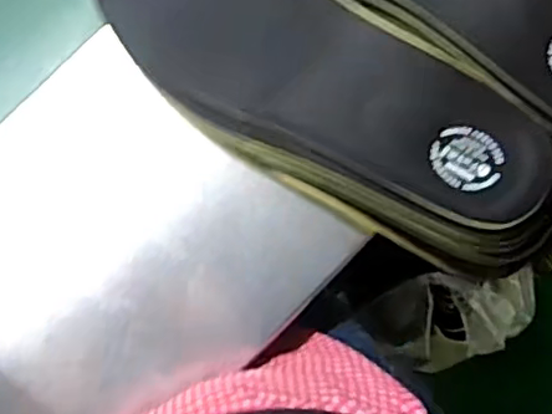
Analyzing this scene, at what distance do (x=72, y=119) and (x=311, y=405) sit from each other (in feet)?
0.825

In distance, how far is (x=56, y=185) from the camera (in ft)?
1.677

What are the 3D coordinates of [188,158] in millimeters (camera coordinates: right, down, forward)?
(-61, -34, 507)

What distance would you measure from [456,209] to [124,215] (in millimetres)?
227

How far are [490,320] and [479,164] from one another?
55.6cm

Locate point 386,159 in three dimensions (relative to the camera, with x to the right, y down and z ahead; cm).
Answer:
(6.7, -2.9, 44.2)

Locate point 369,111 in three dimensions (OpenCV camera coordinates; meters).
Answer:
(0.058, -0.059, 0.445)

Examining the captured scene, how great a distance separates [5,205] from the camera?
51.0 centimetres

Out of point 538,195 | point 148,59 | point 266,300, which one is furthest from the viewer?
point 266,300

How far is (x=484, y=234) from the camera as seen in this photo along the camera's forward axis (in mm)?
437

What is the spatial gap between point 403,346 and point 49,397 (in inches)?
22.74

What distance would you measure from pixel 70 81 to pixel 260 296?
0.200m

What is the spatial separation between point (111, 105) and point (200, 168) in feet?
0.251

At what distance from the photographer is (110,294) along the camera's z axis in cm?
51.2

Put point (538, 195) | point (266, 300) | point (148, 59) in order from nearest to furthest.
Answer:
point (538, 195)
point (148, 59)
point (266, 300)

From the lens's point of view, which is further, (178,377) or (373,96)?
(178,377)

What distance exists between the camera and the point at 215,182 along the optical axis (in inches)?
19.86

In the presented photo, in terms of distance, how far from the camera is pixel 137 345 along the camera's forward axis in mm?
512

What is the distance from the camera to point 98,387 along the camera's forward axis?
50.8 cm

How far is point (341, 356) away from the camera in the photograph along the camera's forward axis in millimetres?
516

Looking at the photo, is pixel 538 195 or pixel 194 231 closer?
pixel 538 195

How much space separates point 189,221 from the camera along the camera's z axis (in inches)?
20.03
